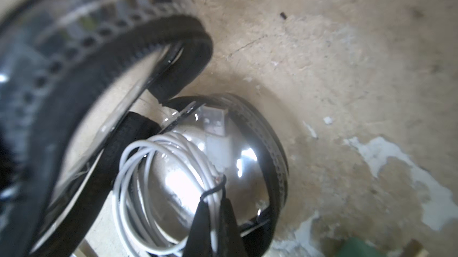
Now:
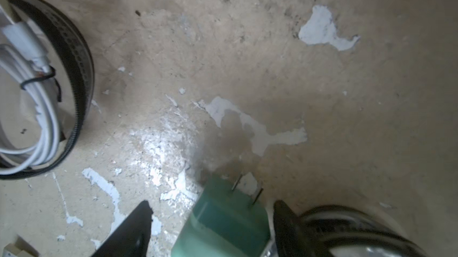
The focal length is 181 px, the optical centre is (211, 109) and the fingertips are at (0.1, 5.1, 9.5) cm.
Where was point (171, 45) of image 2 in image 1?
[322, 61]
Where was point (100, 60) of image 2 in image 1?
[223, 65]
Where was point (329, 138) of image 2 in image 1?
out of view
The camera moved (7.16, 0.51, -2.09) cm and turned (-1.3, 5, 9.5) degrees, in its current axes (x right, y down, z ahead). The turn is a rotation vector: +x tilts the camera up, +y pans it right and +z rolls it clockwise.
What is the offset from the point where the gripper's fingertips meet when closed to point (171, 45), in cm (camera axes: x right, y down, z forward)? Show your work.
Same point in image 1: (322, 61)
Lens distortion: small
With the camera's turn undone = (322, 61) rotated by (1.3, -5, -9.5) degrees = (293, 43)
Parallax in x = 293 - 171 = 122 px
Pixels from centre = 293 - 211 = 82 px
Depth = (focal length * move right - pixels from centre * move ahead) / parallax = (181 * 7.16 - 82 * (-2.09)) / 122 = (1295.96 - (-171.38)) / 122 = 1467.34 / 122 = 12.0 cm
Right of the camera ~ -2.6 cm
Down from the camera ~ -3.9 cm
Offset = (right, down, depth) - fingertips = (-2.6, -3.9, 12.0) - (0.1, 5.1, 9.5) = (-2.7, -9.0, 2.5) cm
Between the fingers? no
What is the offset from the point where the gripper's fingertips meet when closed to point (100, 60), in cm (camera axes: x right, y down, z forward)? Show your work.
Same point in image 1: (223, 65)
Lens distortion: small
With the camera's turn undone = (223, 65) rotated by (1.3, -5, -9.5) degrees = (199, 61)
Parallax in x = 199 - 100 = 99 px
Pixels from centre = 199 - 211 = -12 px
Depth = (focal length * move right - pixels from centre * move ahead) / parallax = (181 * 7.16 - (-12) * (-2.09)) / 99 = (1295.96 - 25.08) / 99 = 1270.88 / 99 = 12.8 cm
Right of the camera ~ -7.8 cm
Down from the camera ~ -3.2 cm
Offset = (right, down, depth) - fingertips = (-7.8, -3.2, 12.8) - (0.1, 5.1, 9.5) = (-7.9, -8.3, 3.3) cm
Between the fingers? no
